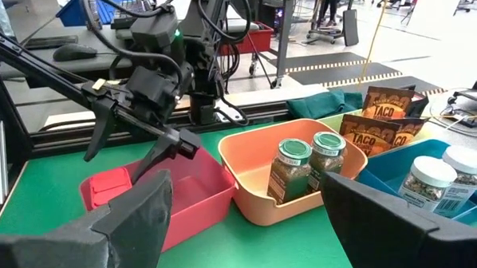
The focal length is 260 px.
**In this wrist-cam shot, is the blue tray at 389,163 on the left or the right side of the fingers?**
right

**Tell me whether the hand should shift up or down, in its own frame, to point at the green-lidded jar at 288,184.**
down

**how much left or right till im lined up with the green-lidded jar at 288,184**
7.5 cm right

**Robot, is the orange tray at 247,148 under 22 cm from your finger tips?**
no

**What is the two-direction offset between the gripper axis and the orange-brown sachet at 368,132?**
21.5 cm right; 7.9 cm down

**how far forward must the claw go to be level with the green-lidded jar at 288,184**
21.1 cm

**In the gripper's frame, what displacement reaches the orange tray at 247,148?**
2.8 cm right; 11.9 cm down; 31.4 cm forward

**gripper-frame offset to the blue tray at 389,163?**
26.1 cm right; 13.4 cm down; 28.7 cm forward

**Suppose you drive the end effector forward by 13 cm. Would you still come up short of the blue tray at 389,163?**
yes

